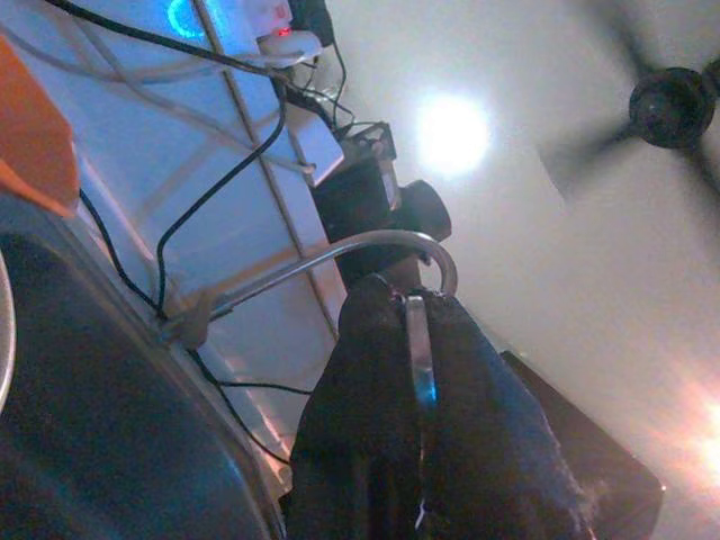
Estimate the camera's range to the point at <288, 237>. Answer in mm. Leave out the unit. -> 578
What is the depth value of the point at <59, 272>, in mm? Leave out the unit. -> 383
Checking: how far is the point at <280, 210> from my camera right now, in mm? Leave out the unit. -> 555
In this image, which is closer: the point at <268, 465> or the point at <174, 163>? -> point at <174, 163>
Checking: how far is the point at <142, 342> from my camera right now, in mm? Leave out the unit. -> 471
